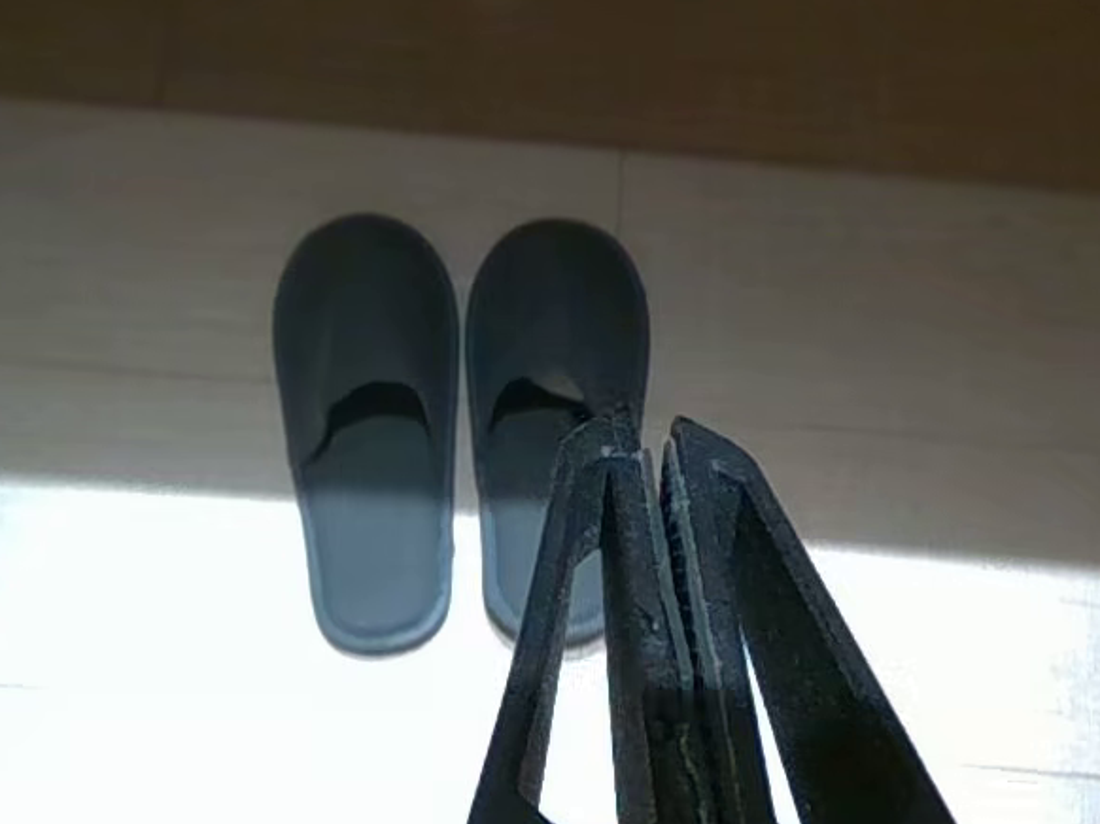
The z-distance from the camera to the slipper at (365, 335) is 26.8 in.
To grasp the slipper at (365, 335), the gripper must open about 3.9 in.
